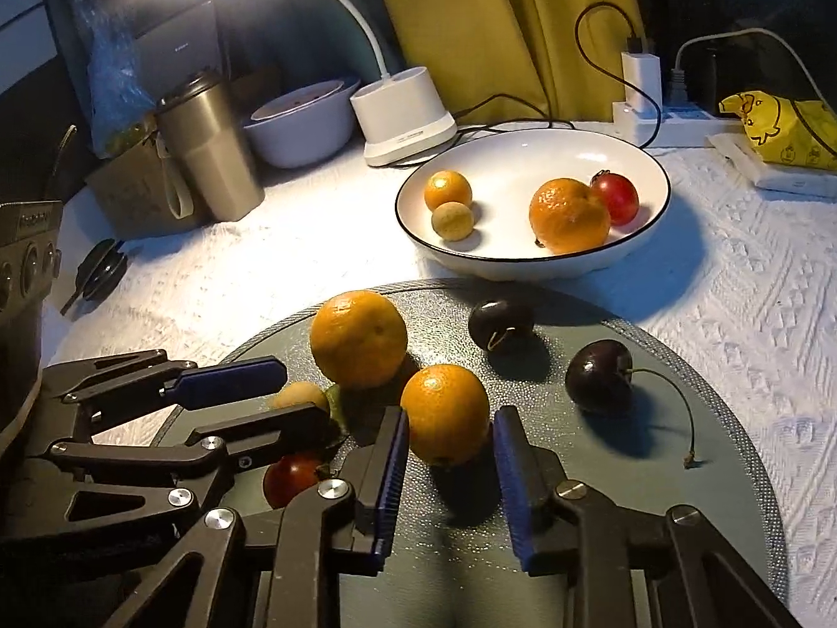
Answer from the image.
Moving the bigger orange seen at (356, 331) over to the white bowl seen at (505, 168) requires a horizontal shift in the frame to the right.
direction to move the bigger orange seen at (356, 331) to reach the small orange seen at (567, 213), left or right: right
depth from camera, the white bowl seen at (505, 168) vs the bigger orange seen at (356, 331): farther
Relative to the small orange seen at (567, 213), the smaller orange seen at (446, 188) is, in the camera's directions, 6.0 cm to the left, 3.2 cm up and 6.2 cm forward.
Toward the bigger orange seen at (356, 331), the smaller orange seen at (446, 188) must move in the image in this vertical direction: down.
